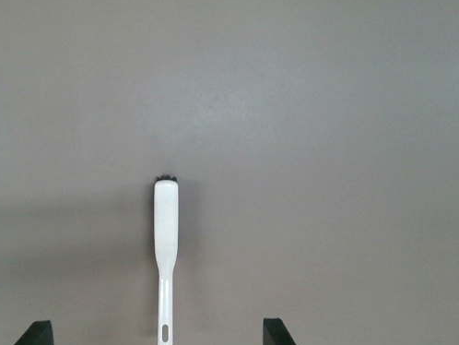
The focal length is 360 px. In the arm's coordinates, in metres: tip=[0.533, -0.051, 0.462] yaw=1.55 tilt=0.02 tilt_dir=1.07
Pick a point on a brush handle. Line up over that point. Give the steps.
Brush handle: pixel (166, 282)
Spot straight below the gripper: (169, 200)
Gap right in the image ≈ -0.006 m
Gap up in the image ≈ -0.138 m
Image right, in the arm's axes = (cos(yaw), sin(yaw)) = (cos(1.55), sin(1.55)) = (0.021, 1.000)
Image up, in the arm's axes = (-sin(yaw), cos(yaw)) = (-1.000, 0.021)
Move = gap right * image right + gap up * image up = -0.006 * (0.021, 1.000) + (-0.138) * (-1.000, 0.021) = (0.138, -0.009) m
Goal = tip + move = (0.533, -0.051) + (0.138, -0.009) = (0.671, -0.060) m
Length of the move = sqrt(0.138^2 + (-0.009)^2) = 0.138 m
Lined up before moving (within 0.02 m)? 0.138 >= 0.02, so no
